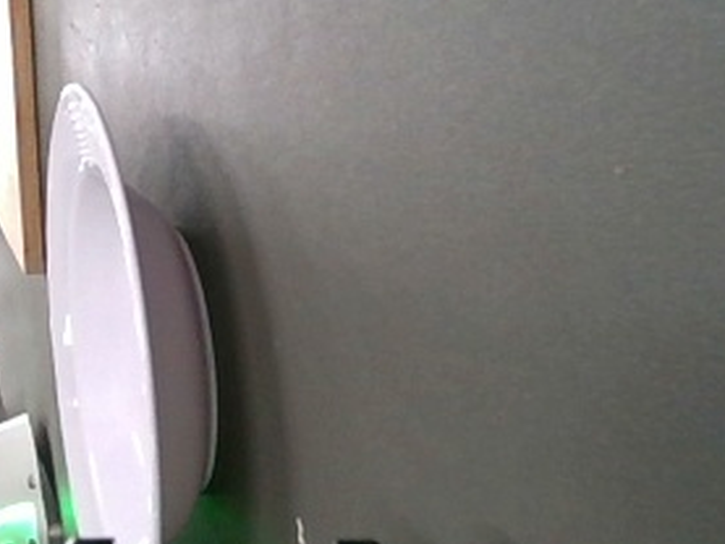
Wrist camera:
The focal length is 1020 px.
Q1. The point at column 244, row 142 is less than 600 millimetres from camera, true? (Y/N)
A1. Y

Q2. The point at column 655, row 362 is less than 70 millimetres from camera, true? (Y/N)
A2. N

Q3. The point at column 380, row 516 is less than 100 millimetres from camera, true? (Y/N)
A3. N

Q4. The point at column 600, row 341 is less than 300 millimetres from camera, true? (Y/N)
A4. Y

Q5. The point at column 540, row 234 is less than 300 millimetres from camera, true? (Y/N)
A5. Y

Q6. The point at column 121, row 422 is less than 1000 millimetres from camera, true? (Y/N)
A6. Y

